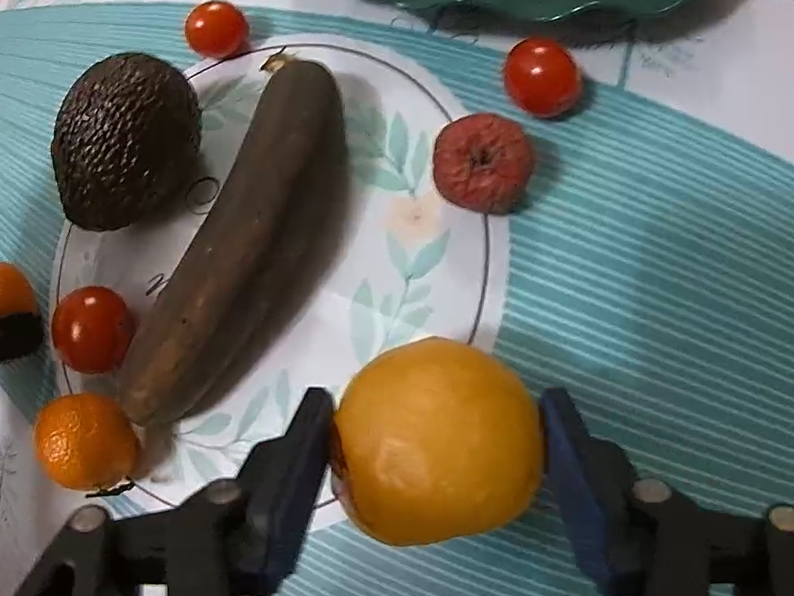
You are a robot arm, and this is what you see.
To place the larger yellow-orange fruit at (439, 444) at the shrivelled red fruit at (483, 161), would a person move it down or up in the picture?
up
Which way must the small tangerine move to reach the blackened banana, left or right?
right
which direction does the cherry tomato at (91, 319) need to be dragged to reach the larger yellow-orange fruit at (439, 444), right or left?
right
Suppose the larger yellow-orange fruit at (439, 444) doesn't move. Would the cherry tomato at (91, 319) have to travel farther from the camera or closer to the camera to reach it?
closer
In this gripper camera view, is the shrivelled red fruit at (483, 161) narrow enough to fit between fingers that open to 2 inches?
yes
